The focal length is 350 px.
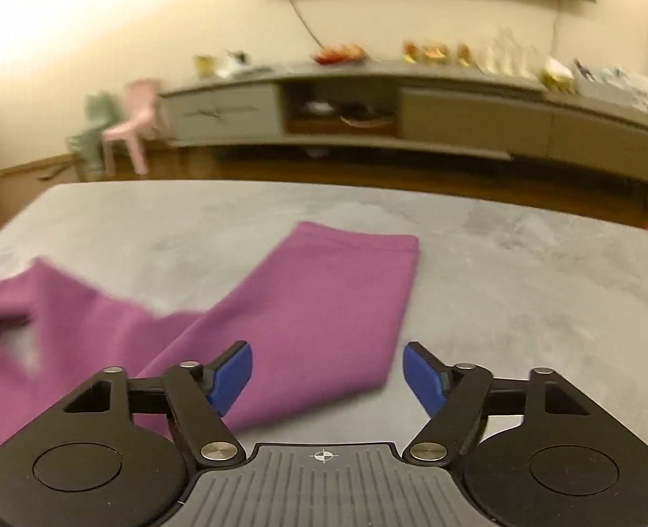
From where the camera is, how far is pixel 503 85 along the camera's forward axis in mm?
1056

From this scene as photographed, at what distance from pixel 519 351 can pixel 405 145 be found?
1.21 metres

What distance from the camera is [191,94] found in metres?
1.49

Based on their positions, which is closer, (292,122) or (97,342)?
(97,342)

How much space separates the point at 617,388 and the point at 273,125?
59.86 inches

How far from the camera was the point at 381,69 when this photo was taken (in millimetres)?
1255

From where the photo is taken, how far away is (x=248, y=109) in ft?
4.75

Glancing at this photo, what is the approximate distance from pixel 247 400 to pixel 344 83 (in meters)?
1.60

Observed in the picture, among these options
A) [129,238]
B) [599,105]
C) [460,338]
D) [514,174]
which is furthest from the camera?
[514,174]

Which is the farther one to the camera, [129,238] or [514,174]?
[514,174]

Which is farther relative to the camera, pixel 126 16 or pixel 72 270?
pixel 126 16

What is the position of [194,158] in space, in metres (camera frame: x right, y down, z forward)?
(-0.774, -0.627, 1.960)

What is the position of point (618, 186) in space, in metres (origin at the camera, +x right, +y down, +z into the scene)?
(1.385, -0.379, 1.216)

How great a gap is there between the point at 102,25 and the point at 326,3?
5.329ft

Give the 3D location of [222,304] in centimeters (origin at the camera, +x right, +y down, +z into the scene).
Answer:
(-8.1, 3.2, 27.5)

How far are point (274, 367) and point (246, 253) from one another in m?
0.15

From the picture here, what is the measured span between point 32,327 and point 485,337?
0.45m

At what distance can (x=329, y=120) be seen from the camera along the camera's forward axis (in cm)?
143.4

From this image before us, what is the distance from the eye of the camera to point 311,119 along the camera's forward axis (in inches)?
57.68

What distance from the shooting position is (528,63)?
3.685 feet

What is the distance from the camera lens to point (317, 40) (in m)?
1.48

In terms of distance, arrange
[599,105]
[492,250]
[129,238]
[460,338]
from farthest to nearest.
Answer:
[599,105], [129,238], [492,250], [460,338]

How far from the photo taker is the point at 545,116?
1035 mm
